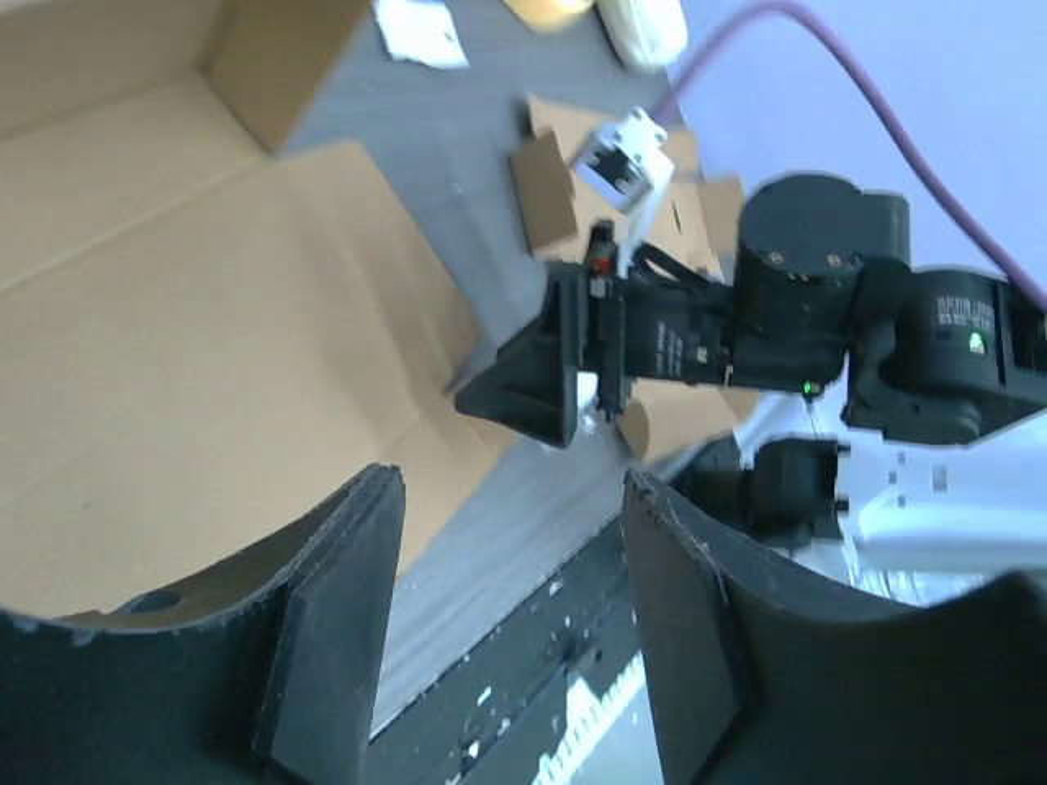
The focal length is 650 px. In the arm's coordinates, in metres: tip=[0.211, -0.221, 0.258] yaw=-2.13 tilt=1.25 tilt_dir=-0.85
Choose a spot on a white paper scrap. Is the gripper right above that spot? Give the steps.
White paper scrap: pixel (419, 33)
Going straight down, the gripper lands at: (203, 525)
Error right in the picture ≈ 0.102 m
Error up in the picture ≈ 0.360 m
Picture right, in the arm's axes = (cos(yaw), sin(yaw)) = (cos(-2.13), sin(-2.13)) = (-0.531, -0.848)
Picture up, in the arm's axes = (-sin(yaw), cos(yaw)) = (0.848, -0.531)
Move = error right * picture right + error up * picture up = 0.102 * (-0.531, -0.848) + 0.360 * (0.848, -0.531) = (0.251, -0.278) m
Target = tip + move = (0.211, -0.221) + (0.251, -0.278) = (0.462, -0.499) m
Length of the move = sqrt(0.251^2 + (-0.278)^2) = 0.375 m
Lined up (within 0.02 m)? 0.375 >= 0.02, so no
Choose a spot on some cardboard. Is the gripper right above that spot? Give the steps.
Cardboard: pixel (666, 417)
Going straight down, the gripper lands at: (203, 525)
Error right in the picture ≈ 0.359 m
Error up in the picture ≈ 0.105 m
Picture right, in the arm's axes = (cos(yaw), sin(yaw)) = (cos(-2.13), sin(-2.13)) = (-0.531, -0.848)
Picture up, in the arm's axes = (-sin(yaw), cos(yaw)) = (0.848, -0.531)
Move = error right * picture right + error up * picture up = 0.359 * (-0.531, -0.848) + 0.105 * (0.848, -0.531) = (-0.102, -0.360) m
Target = tip + move = (0.211, -0.221) + (-0.102, -0.360) = (0.109, -0.581) m
Length of the move = sqrt((-0.102)^2 + (-0.360)^2) = 0.374 m
Lined up (within 0.02 m)? 0.374 >= 0.02, so no
